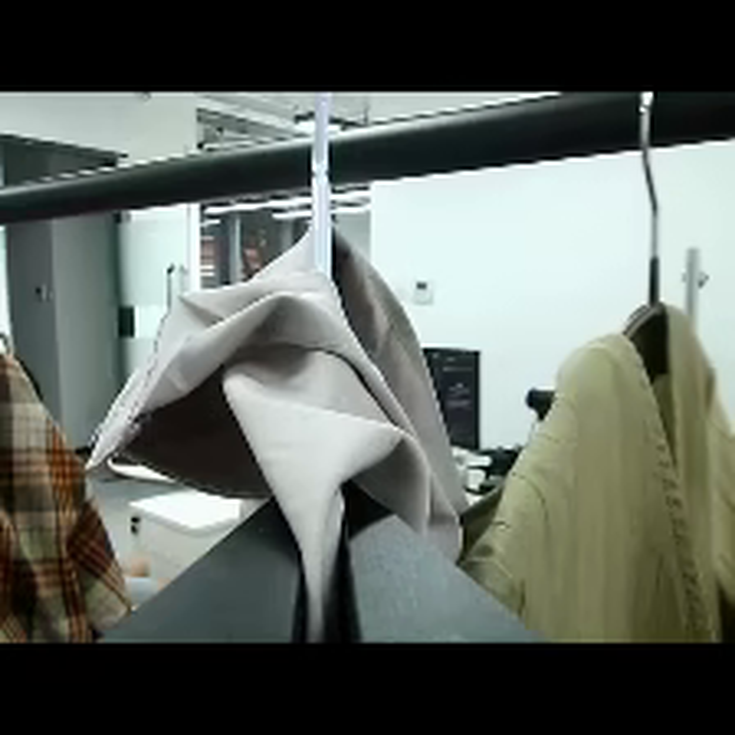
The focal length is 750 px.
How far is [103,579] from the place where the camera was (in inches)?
40.73

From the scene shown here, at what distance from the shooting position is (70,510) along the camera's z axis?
38.92 inches

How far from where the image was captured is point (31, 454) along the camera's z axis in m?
0.95

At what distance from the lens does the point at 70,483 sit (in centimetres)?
99.4

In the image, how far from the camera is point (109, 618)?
1043mm

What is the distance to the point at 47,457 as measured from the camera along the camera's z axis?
0.97 m

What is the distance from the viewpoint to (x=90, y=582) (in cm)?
101.9

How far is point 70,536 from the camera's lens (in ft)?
3.25
